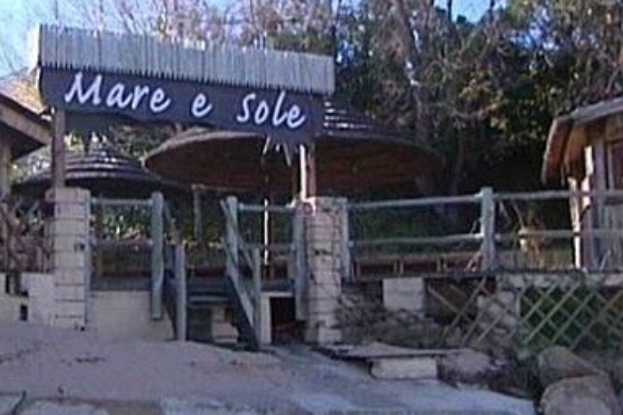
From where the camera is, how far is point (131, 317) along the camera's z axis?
13.7 m

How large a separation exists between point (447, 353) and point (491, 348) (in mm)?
782

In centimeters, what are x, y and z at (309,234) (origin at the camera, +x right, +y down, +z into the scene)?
(-2, 33, 1465)

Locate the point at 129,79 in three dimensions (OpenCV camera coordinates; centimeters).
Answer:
(-209, -148, 1363)

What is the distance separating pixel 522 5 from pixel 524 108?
242cm

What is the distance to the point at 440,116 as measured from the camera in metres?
24.6

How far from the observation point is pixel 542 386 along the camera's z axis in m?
13.5

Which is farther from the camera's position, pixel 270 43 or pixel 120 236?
pixel 270 43

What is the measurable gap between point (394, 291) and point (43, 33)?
530cm

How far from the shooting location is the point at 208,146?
16916 millimetres

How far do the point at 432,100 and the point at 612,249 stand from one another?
9037mm

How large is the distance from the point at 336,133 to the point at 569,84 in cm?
1011

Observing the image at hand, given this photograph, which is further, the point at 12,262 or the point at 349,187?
the point at 349,187

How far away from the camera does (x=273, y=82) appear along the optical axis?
48.3 feet

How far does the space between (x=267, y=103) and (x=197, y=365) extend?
3.82m

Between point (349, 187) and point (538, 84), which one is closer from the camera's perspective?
point (349, 187)

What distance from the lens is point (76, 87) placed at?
1325 centimetres

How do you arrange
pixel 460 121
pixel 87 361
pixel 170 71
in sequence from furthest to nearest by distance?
pixel 460 121
pixel 170 71
pixel 87 361

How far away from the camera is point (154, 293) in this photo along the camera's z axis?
13.6m

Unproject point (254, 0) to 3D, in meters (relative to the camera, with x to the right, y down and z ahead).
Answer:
(-1.29, -4.69, 26.87)

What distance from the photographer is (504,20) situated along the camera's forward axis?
25.5m

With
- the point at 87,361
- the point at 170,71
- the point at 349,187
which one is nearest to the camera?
the point at 87,361

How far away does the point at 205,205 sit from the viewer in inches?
950
